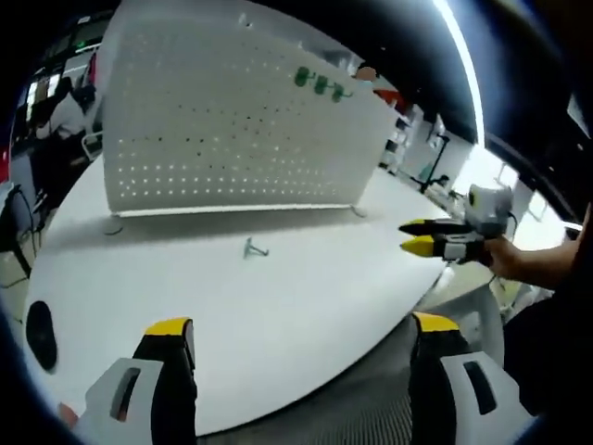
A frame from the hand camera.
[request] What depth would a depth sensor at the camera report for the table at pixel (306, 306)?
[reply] About 28.1 cm
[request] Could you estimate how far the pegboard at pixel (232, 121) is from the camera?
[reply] About 29.9 cm
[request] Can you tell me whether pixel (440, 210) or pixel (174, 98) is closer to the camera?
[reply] Pixel (174, 98)
